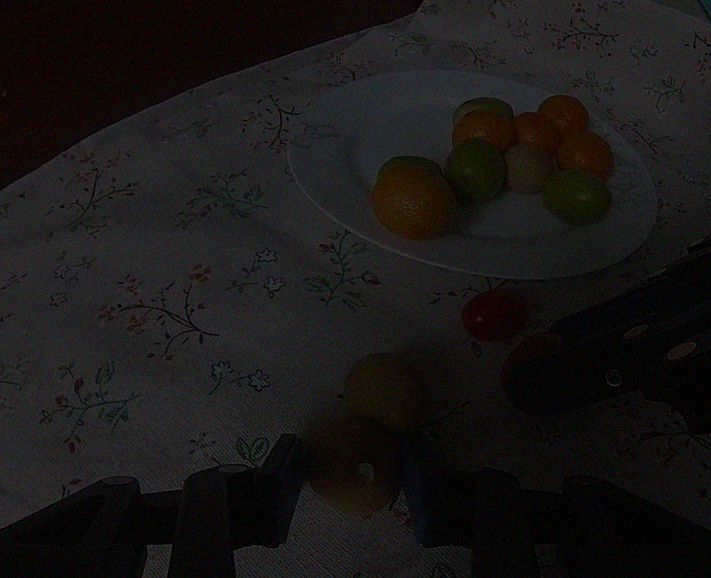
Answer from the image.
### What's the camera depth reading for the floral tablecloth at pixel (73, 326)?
That's 207 mm.

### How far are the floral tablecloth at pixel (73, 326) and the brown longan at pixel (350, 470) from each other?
Approximately 144 mm.

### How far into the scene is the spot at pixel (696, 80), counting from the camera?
It's 307 mm away.

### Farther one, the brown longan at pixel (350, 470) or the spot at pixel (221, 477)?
The brown longan at pixel (350, 470) is further.

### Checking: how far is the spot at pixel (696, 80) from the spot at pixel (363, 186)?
Close to 272 mm.

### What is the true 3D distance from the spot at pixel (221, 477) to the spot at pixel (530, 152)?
I'd say 216 mm.

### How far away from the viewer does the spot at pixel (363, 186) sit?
Roughly 258 mm from the viewpoint.

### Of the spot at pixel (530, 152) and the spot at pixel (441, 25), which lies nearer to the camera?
It's the spot at pixel (530, 152).

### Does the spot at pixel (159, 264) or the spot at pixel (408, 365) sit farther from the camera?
The spot at pixel (159, 264) is further.

